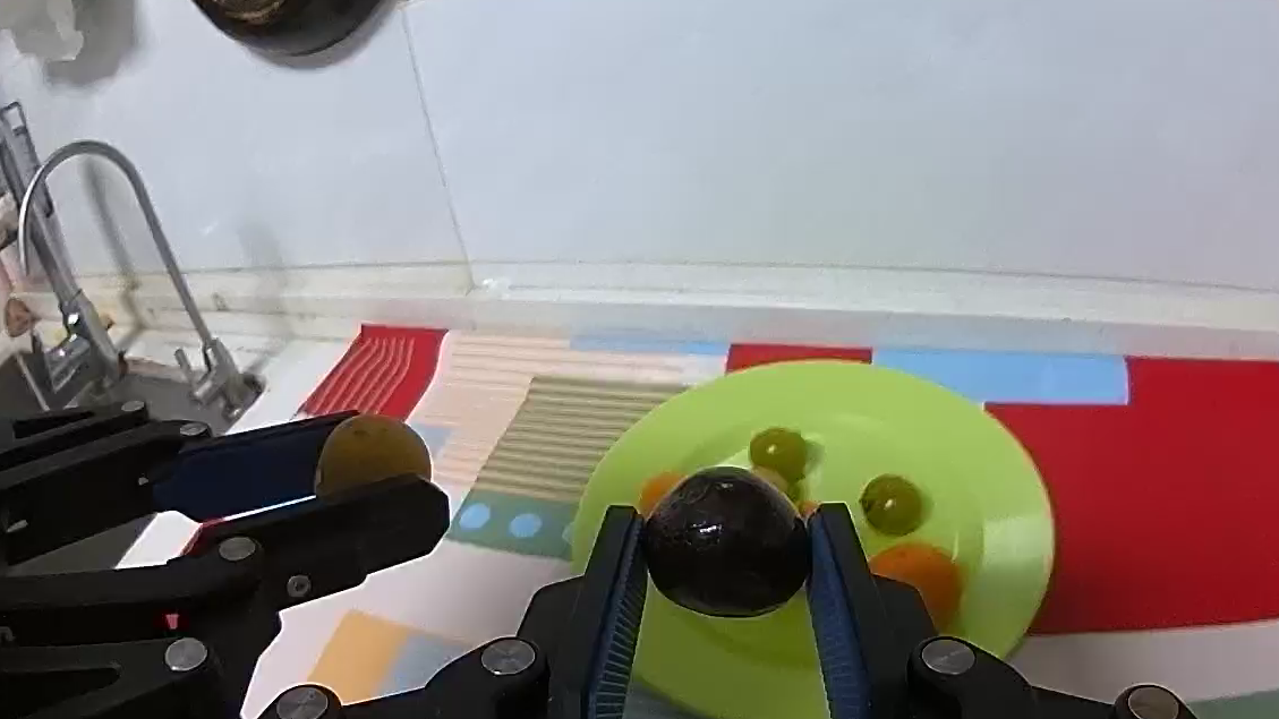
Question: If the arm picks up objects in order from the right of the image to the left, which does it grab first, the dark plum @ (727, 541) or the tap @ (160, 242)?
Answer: The dark plum.

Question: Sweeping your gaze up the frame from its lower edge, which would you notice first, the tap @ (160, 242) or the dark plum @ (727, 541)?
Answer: The dark plum.

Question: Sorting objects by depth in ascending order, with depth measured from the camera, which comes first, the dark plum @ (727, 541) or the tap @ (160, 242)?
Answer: The dark plum.

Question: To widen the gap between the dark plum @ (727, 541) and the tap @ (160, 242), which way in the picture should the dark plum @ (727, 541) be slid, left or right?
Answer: Right.

